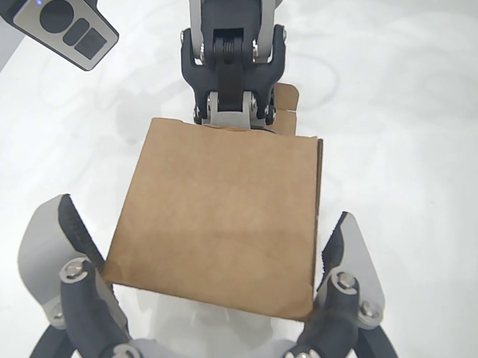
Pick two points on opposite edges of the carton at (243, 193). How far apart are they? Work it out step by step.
Actual size ≈ 8.3 cm
Edge pixels: (134, 172), (317, 208)
Apparent size = √((317 - 134)² + (208 - 172)²) = 187 px
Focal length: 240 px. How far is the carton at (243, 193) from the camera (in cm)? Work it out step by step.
Depth = focal length · actual size / apparent size = 240 · 8.3 / 187 = 10.7 cm
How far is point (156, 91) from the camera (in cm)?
23.3
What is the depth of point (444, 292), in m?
0.15
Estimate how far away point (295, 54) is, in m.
0.24
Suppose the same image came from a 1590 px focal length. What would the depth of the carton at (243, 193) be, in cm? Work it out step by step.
Depth = focal length · actual size / apparent size = 1590 · 8.3 / 187 = 70.6 cm
